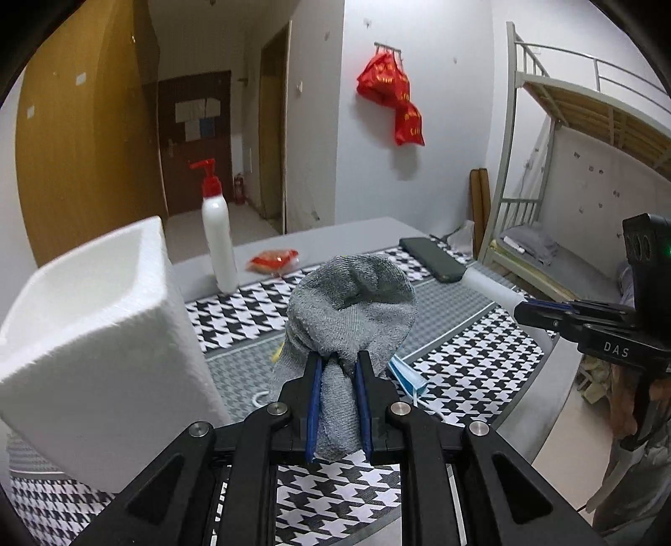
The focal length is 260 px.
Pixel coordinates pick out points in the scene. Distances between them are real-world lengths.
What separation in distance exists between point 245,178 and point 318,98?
2.35 m

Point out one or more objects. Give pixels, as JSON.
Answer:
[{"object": "white foam box", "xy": [97, 319]}]

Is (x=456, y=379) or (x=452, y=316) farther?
(x=452, y=316)

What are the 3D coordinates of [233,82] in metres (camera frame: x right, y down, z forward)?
(-1.443, -2.898, 2.479)

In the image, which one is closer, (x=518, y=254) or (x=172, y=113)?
(x=518, y=254)

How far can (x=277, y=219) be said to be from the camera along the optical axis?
2.73 meters

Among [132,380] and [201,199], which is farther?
[201,199]

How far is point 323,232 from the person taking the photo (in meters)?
0.58

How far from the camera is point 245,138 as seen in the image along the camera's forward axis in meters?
2.85

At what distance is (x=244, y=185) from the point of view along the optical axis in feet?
10.86

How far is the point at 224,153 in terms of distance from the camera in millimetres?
3048

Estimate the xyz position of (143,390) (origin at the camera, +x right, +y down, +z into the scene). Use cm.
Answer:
(-10.5, 5.3, 10.3)

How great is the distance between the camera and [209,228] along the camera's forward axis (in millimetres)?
312

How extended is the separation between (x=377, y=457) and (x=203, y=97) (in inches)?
157.89

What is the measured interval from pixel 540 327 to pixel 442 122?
190.6 cm

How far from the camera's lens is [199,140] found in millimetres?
2739

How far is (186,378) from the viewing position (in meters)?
0.12

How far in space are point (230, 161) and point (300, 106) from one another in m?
2.24
